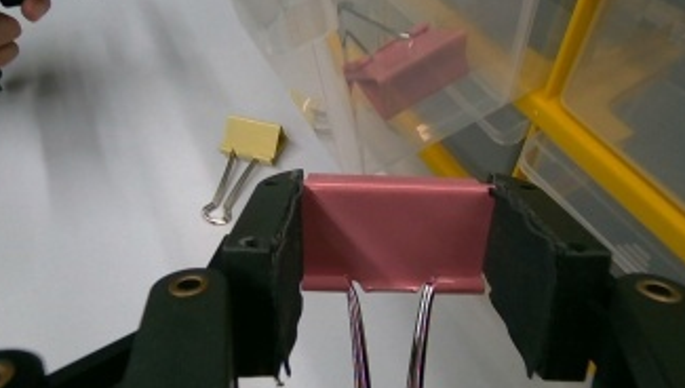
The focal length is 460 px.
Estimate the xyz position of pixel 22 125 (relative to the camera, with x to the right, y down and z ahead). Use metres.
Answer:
(-0.257, -0.055, 0.367)

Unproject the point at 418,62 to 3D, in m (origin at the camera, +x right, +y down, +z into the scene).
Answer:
(0.022, -0.038, 0.129)

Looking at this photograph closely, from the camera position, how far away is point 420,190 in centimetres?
8.4

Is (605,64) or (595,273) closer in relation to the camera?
(595,273)

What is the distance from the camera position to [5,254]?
0.305 metres

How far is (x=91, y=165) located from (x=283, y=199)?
0.313m

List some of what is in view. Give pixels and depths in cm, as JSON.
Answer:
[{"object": "pink binder clip", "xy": [393, 233], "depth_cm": 8.7}]

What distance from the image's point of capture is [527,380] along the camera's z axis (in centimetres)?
23.1

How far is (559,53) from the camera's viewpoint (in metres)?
0.154

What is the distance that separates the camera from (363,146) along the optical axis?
0.494 feet

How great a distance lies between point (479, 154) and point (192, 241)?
183mm

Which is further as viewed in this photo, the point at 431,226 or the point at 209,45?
the point at 209,45

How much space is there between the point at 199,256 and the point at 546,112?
0.216 metres

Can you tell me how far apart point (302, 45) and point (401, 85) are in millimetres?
39

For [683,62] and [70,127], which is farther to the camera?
[70,127]

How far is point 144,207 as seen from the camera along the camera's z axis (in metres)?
0.313

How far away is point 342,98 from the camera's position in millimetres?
128

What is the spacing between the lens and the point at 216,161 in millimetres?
328
